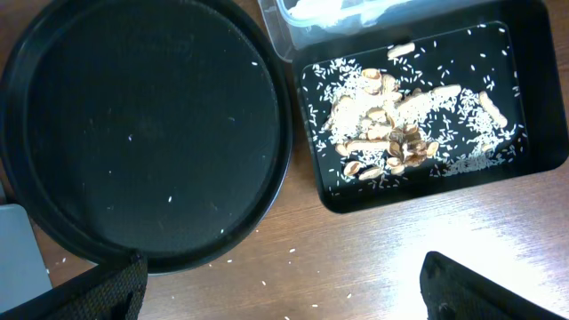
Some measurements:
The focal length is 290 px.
[request] Estimate how far the shallow black tray at [534, 89] sits to the left or right of the gripper tips.
a: right: 28.5 centimeters
b: left: 28.5 centimeters
[reply] a: right: 28.5 centimeters
[request] Given the gripper's current pointing direction, how far ahead of the fingertips is the shallow black tray at [534, 89]?
a: 49.2 centimeters
b: 13.5 centimeters
c: 25.8 centimeters
d: 7.1 centimeters
[reply] c: 25.8 centimeters
